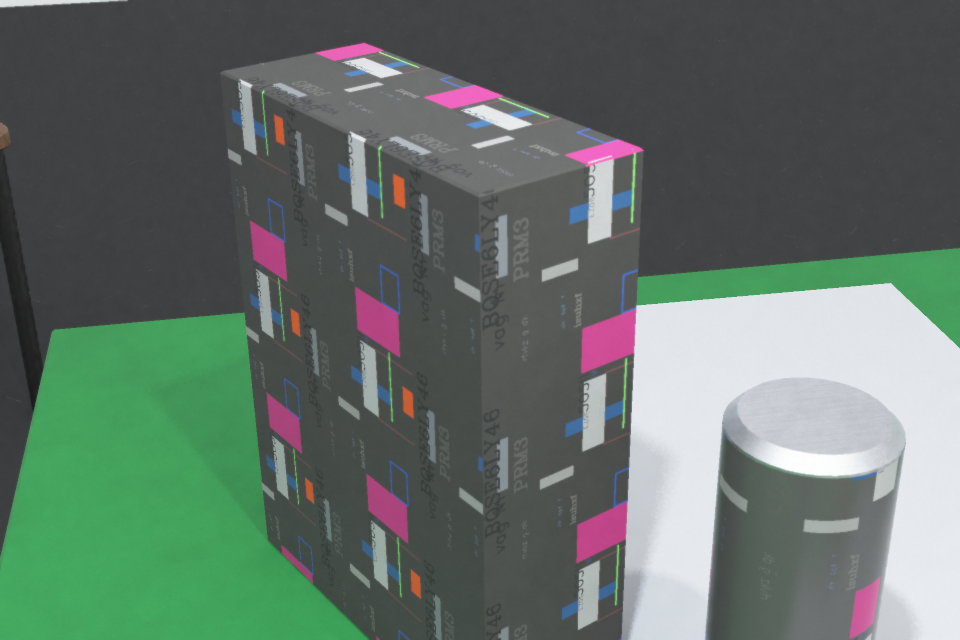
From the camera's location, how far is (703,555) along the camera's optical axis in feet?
1.81

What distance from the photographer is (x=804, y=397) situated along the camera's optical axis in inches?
15.84

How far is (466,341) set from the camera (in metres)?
0.39

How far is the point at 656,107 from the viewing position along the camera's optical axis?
11.327 feet

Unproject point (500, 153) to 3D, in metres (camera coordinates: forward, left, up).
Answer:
(0.392, -0.006, 0.049)

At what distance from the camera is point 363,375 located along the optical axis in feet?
1.48

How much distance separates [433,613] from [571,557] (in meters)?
0.05

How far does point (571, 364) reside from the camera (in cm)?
41.0

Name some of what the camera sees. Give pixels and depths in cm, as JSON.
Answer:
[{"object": "box", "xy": [437, 344], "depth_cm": 40.4}]

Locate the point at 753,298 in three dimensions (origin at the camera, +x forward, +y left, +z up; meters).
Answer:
(0.770, -0.158, 0.012)

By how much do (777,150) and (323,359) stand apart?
2811mm

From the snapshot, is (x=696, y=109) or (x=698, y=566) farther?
(x=696, y=109)

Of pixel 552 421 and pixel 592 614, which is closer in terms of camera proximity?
pixel 552 421

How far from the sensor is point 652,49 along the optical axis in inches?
155.60

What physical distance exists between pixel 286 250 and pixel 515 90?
3191 mm

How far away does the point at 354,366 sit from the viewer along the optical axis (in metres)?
0.45

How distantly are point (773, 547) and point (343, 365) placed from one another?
15.9 cm

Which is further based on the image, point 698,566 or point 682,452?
point 682,452
